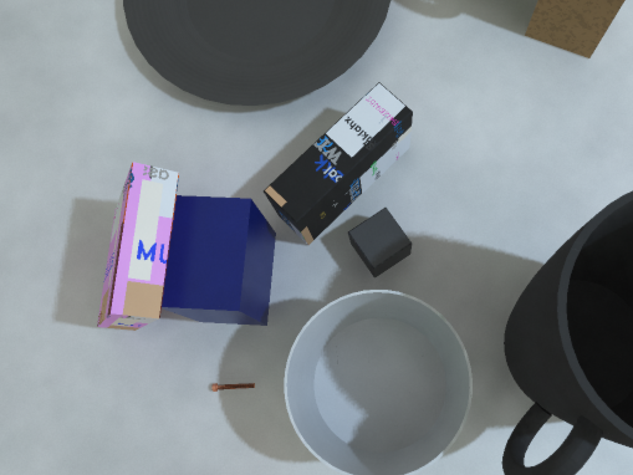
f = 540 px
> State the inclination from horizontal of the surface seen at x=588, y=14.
90°
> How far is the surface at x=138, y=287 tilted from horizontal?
32°
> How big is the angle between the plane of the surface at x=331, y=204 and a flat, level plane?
90°
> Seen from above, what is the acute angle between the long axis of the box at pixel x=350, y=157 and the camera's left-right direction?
44°
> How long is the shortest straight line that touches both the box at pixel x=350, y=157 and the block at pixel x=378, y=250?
0.017 m
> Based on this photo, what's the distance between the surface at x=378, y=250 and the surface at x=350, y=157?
0.052 m
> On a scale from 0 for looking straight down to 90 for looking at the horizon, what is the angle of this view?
18°
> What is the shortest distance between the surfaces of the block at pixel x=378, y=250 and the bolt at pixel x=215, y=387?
0.092 m
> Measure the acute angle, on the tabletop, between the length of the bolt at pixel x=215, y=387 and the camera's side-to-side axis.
1°
